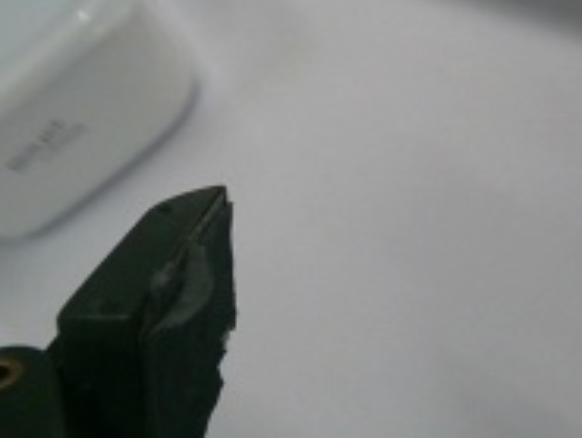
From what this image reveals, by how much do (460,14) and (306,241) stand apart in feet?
0.336

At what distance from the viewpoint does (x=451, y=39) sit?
242 mm

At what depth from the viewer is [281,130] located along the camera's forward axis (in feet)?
0.845

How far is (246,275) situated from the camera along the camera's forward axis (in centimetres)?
23.5

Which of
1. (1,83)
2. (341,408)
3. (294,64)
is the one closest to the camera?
(341,408)

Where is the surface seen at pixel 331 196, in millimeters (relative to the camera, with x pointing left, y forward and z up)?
(-15, 234, 8)

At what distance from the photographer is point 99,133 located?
263 mm

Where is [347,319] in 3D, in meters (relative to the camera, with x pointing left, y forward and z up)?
(-0.018, 0.210, -0.031)

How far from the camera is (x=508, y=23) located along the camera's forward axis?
9.22 inches

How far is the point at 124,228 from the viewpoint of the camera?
0.269m

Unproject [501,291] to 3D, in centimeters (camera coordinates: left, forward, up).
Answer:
(-6.1, 19.2, -2.1)

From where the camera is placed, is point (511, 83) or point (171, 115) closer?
point (511, 83)

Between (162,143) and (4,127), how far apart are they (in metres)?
0.062

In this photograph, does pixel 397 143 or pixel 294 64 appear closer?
pixel 397 143

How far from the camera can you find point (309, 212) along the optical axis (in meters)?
0.235

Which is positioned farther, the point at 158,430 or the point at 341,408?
the point at 341,408

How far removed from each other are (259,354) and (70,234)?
10.5cm

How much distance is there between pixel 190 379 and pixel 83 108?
0.188 meters

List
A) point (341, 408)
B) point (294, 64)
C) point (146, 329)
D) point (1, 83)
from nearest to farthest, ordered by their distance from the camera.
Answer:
point (146, 329) → point (341, 408) → point (1, 83) → point (294, 64)

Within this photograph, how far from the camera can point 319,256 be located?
0.739 ft

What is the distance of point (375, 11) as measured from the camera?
0.266 m

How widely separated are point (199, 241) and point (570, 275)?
0.131m

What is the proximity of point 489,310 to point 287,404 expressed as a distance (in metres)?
0.066
